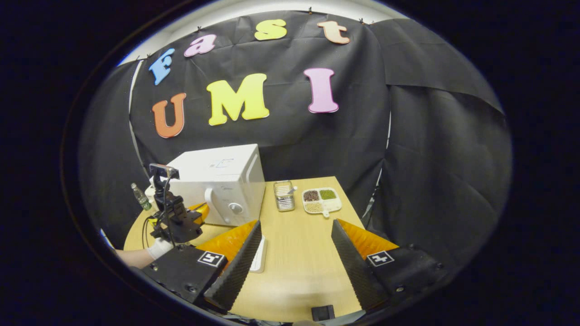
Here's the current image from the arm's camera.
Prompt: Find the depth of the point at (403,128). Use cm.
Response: Approx. 61.8 cm

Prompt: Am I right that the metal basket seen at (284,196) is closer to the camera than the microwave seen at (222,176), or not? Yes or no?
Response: No

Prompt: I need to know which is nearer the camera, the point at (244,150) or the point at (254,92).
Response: The point at (244,150)

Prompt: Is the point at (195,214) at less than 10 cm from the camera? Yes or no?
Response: No

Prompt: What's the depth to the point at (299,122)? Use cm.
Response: Approx. 75.2 cm

